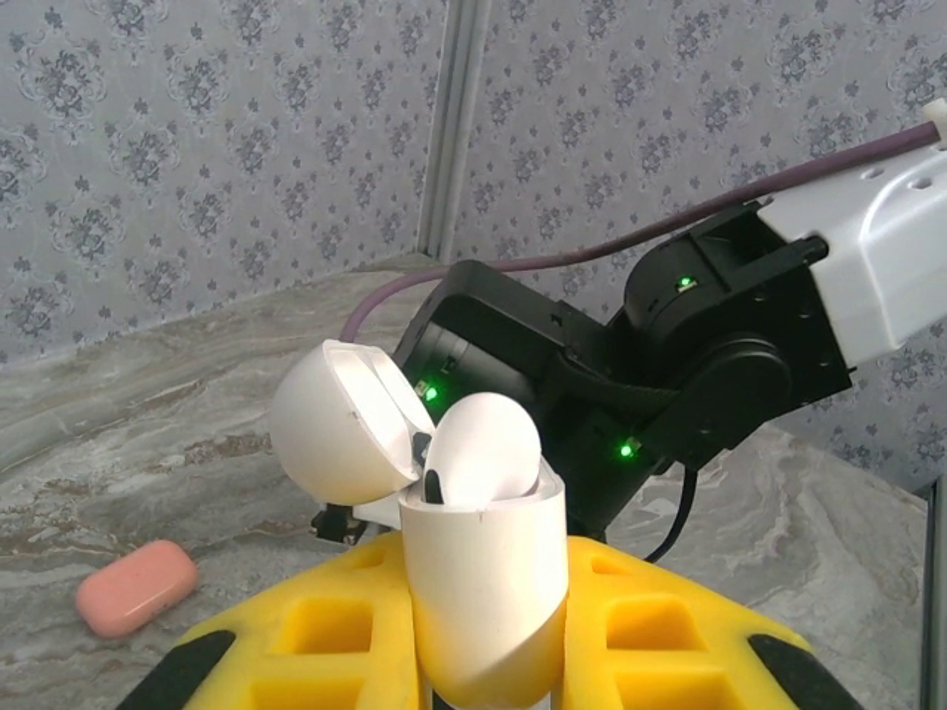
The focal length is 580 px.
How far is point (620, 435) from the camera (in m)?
0.208
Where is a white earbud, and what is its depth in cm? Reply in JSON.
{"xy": [484, 454], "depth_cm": 7.4}
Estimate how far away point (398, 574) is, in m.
0.077
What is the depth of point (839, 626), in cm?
43.0
